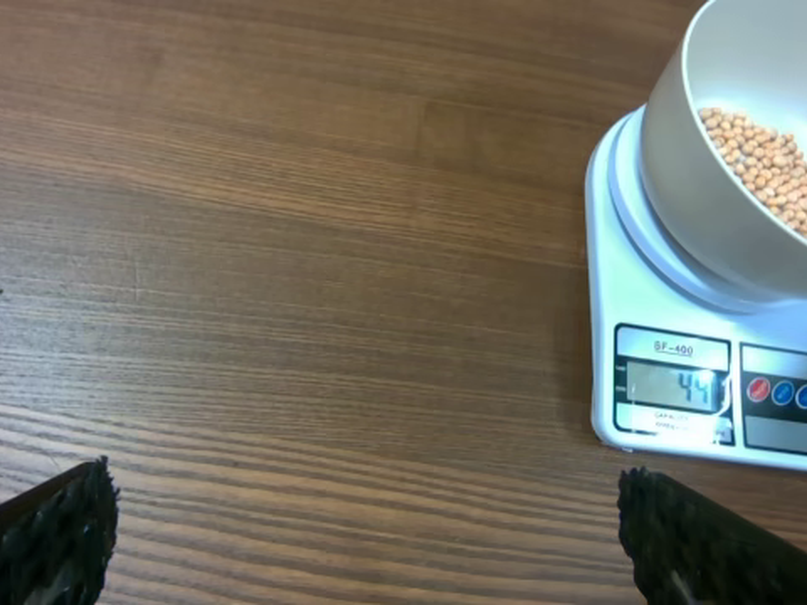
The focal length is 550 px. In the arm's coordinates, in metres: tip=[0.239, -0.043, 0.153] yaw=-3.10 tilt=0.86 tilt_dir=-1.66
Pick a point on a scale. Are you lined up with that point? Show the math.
Scale: at (725, 367)
Going straight down, the gripper lands at: (326, 516)
Gap right in the image: about 0.206 m
Gap up in the image: about 0.073 m
Image right, in the arm's axes = (cos(yaw), sin(yaw)) = (cos(-3.10), sin(-3.10)) = (-0.999, -0.042)
Image up, in the arm's axes = (-sin(yaw), cos(yaw)) = (0.042, -0.999)
Move = gap right * image right + gap up * image up = 0.206 * (-0.999, -0.042) + 0.073 * (0.042, -0.999) = (-0.203, -0.082) m
New position = tip + move = (0.239, -0.043) + (-0.203, -0.082) = (0.036, -0.125) m
Length of the move = sqrt((-0.203)^2 + (-0.082)^2) = 0.219 m
Lined up (within 0.02 m)? 0.219 >= 0.02, so no
